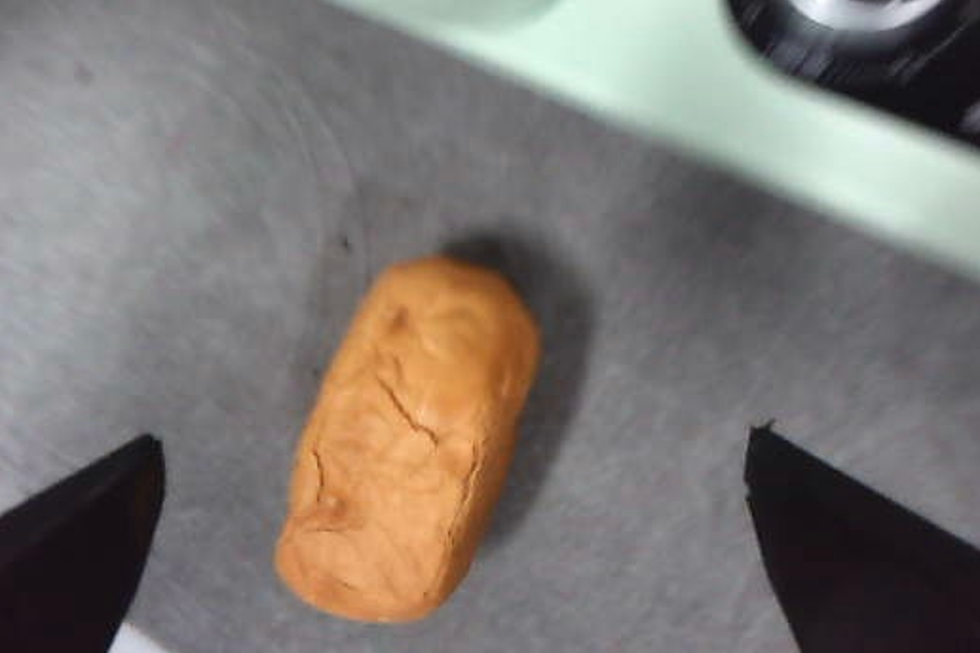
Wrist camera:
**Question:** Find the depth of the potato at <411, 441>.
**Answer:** Approximately 19.6 cm.

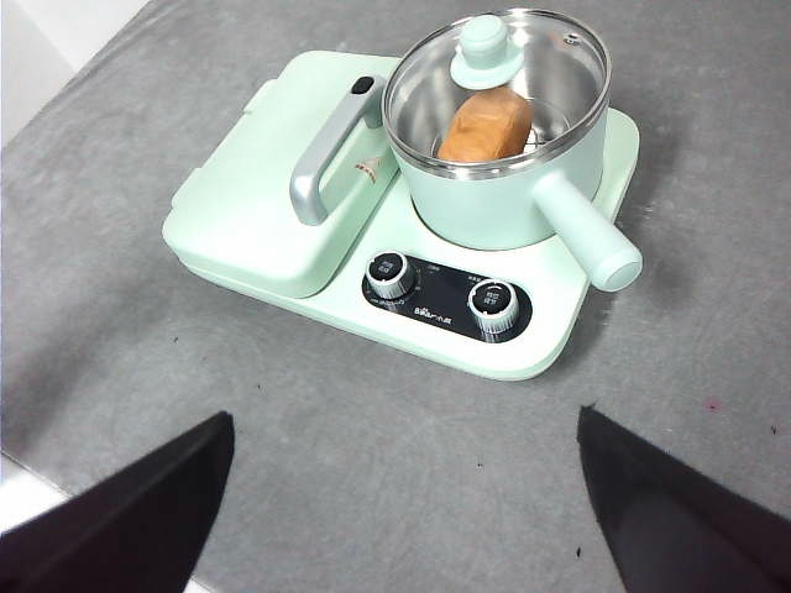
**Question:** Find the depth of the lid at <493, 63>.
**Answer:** Approximately 35.3 cm.

